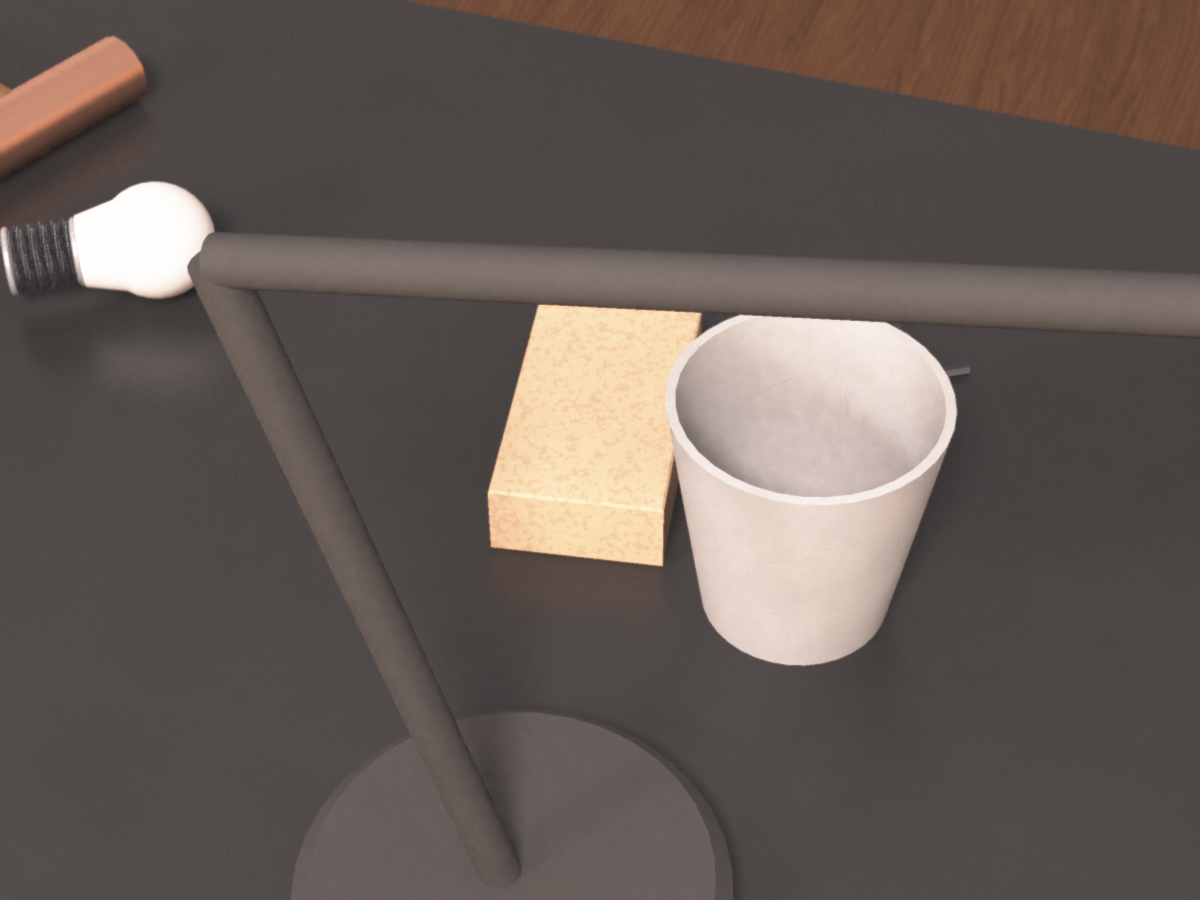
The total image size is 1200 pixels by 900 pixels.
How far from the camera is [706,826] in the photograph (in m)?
0.616

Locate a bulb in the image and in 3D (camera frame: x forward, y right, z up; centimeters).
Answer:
(114, 245), at (77.9, -17.2, 7.2)

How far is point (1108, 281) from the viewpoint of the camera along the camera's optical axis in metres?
0.410

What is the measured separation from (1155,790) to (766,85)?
36.8cm

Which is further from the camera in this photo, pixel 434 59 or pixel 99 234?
pixel 434 59

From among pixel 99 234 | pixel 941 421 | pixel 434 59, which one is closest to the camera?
pixel 941 421

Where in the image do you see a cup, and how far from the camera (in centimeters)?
(804, 442), 69.9 centimeters

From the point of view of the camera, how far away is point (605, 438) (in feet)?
2.345

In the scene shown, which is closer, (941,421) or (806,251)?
(941,421)

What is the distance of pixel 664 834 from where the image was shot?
2.015 feet

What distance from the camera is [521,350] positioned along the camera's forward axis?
2.576 ft

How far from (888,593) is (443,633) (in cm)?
13.9

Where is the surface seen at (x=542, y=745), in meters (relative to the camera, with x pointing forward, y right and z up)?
(0.637, -0.017, -0.086)

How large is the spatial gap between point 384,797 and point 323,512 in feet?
0.457

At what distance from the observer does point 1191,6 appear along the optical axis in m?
2.256

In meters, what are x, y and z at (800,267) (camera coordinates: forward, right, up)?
(0.428, 0.039, 0.036)

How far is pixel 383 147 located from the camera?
2.858 ft

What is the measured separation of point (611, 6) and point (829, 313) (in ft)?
6.187

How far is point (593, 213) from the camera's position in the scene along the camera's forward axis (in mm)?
841
